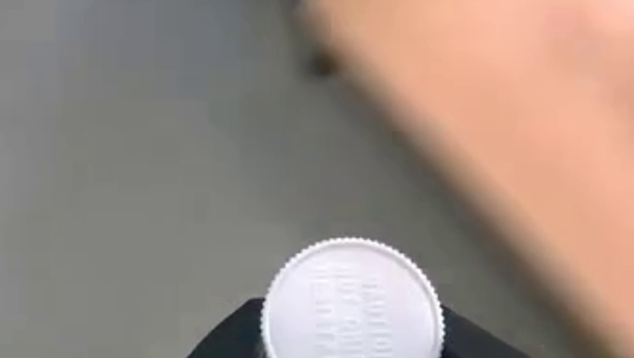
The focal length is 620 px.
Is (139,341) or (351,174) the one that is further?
(351,174)

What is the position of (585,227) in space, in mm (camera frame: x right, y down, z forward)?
(86, 16, 200)

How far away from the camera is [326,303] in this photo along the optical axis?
0.284 feet

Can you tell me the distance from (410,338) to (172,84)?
24.2cm

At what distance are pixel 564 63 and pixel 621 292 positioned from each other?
0.290ft

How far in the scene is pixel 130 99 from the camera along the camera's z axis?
0.299 meters

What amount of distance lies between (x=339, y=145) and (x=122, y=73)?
0.384ft

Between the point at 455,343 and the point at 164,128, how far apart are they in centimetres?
22.7

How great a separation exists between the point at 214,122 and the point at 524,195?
0.145m

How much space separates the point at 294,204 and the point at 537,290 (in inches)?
4.07

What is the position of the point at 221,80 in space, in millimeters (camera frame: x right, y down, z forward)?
(-46, -46, 299)

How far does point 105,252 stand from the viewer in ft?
0.853

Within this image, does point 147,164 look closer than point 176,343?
No

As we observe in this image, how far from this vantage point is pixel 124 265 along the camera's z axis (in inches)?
10.09

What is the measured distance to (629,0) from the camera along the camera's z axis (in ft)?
0.801

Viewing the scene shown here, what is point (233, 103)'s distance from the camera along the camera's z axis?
0.293 m

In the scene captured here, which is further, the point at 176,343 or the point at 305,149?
the point at 305,149

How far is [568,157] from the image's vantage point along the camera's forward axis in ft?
0.698

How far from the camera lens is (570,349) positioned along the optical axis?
0.225 metres

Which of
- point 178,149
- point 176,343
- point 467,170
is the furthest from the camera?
point 178,149

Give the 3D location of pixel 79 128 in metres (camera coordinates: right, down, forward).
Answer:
(-0.114, -0.024, 0.293)

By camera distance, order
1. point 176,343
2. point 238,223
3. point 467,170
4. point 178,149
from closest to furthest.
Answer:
1. point 467,170
2. point 176,343
3. point 238,223
4. point 178,149

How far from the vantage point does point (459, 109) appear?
0.743 feet
